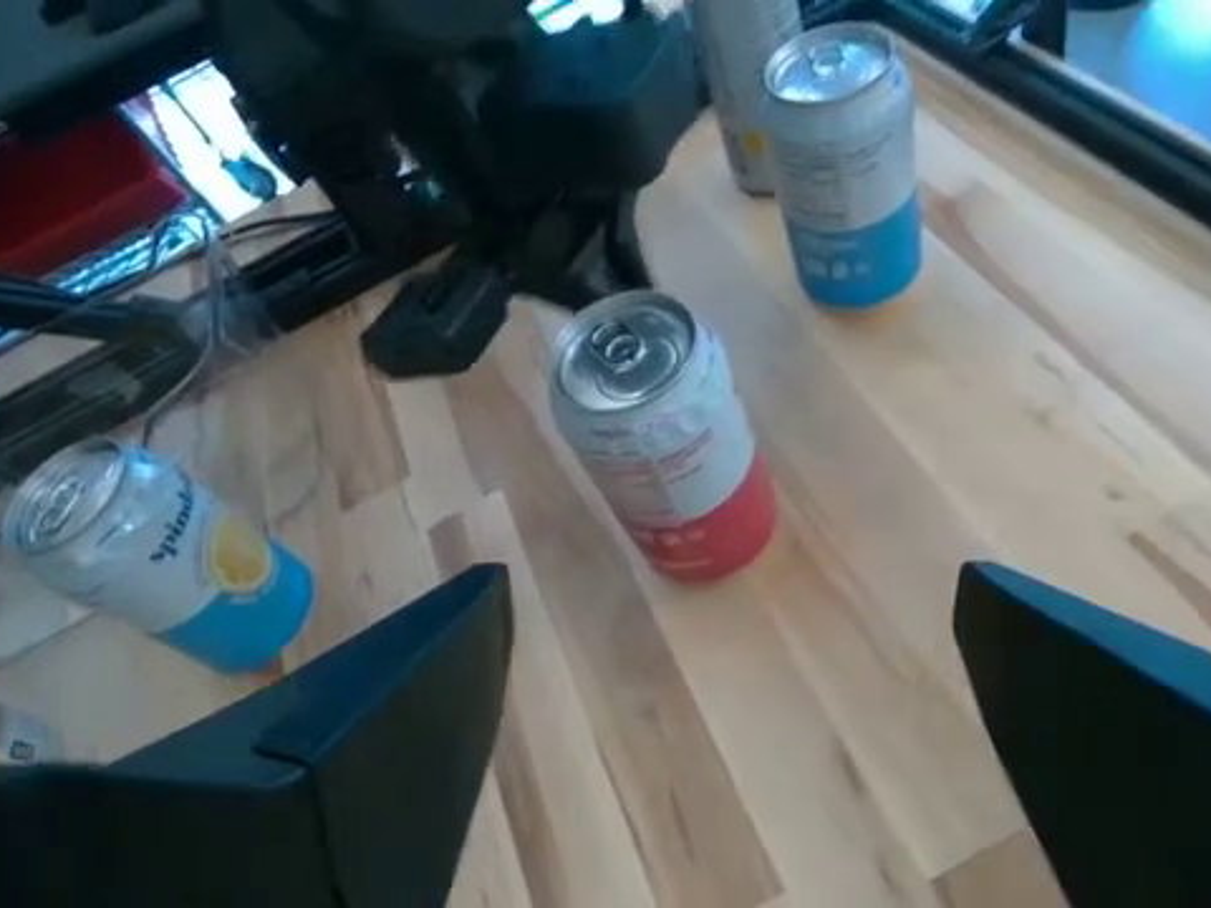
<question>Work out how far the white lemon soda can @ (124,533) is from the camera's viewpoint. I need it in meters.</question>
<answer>Its depth is about 0.322 meters.</answer>
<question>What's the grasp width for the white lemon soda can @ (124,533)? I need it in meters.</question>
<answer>Just about 0.063 meters.</answer>
